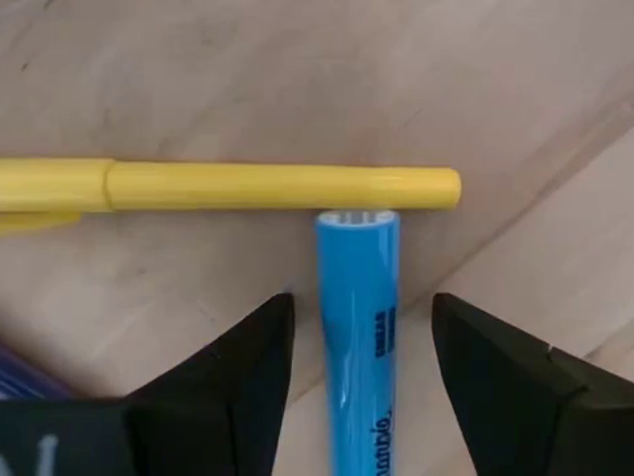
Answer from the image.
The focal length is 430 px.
(1) Tool frame: the yellow marker seen at x=177, y=188's up/down offset from the tool axis (m)?
Solution: 0.035 up
(2) Sideways, where's the yellow marker seen at x=177, y=188 compared to the fingertips (m)?
Solution: 0.042 left
(3) Give the lateral move that would center the gripper on the blue marker seen at x=358, y=329. In m, please.
Solution: 0.003 left
